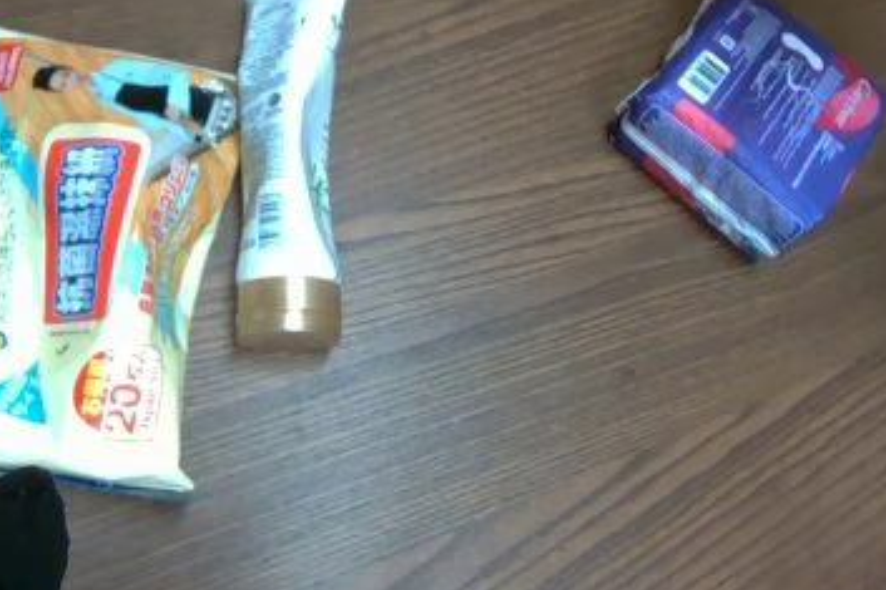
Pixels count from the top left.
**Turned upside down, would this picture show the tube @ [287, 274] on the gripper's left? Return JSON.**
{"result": "no"}

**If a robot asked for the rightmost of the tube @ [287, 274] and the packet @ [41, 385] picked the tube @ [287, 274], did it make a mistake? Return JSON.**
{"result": "no"}

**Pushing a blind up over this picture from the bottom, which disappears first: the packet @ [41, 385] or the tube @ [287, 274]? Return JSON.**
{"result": "the packet"}

